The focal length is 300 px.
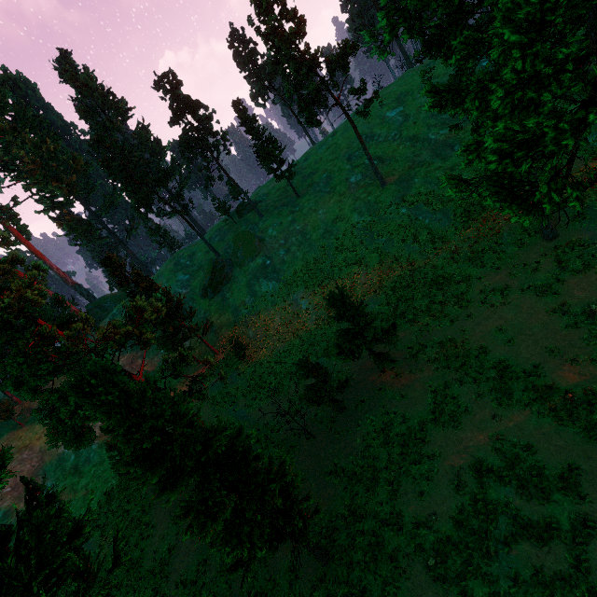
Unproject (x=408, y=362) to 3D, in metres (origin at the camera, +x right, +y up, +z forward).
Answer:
(8.85, -5.16, 24.11)

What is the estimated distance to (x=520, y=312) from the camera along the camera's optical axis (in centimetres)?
2120

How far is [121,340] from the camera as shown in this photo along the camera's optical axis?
16312 mm

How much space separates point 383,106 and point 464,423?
165ft

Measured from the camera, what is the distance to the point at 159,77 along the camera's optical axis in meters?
42.7

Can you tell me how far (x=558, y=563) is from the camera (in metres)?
12.5

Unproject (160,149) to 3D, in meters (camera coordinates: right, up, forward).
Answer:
(-28.84, 31.18, 62.56)

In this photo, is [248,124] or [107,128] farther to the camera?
[107,128]

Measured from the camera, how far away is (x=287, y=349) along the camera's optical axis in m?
32.7

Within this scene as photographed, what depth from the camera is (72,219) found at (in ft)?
199

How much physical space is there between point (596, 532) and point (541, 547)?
222 cm

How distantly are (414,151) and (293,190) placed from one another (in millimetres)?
19004

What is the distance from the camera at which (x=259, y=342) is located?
35250mm

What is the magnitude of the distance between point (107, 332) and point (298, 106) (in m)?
30.8

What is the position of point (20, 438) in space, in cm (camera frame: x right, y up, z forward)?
(-3635, -1833, 3897)

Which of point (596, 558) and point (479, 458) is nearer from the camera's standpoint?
point (596, 558)

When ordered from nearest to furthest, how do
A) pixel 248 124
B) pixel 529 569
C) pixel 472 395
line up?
1. pixel 529 569
2. pixel 472 395
3. pixel 248 124

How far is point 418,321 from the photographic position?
26.5 metres

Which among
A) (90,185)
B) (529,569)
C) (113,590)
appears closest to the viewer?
(529,569)

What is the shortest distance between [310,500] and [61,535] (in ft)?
35.0

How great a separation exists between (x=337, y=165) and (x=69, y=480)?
181 ft

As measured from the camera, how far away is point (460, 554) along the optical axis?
14.2m
